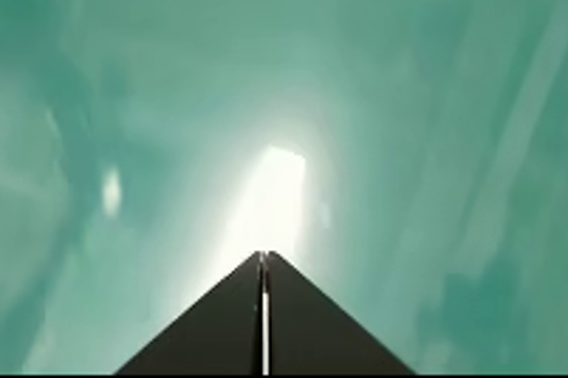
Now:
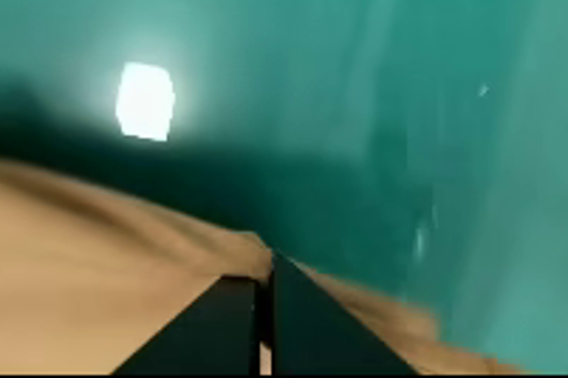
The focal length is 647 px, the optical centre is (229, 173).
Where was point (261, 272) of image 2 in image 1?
on the gripper
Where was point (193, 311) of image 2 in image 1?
on the gripper
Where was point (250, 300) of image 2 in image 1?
on the gripper
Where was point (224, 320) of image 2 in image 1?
on the gripper
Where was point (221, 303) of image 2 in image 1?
on the gripper
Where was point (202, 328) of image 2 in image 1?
on the gripper
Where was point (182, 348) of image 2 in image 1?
on the gripper
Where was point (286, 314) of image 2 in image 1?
on the gripper
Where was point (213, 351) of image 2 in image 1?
on the gripper
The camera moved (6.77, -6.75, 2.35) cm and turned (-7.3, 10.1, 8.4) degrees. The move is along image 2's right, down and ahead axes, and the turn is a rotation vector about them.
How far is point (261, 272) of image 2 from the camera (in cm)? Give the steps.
In image 1: it moves with the camera, so can't triangulate
Depth ≈ 15.2 cm
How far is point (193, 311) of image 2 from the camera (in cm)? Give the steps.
In image 1: it moves with the camera, so can't triangulate
Depth ≈ 12.8 cm
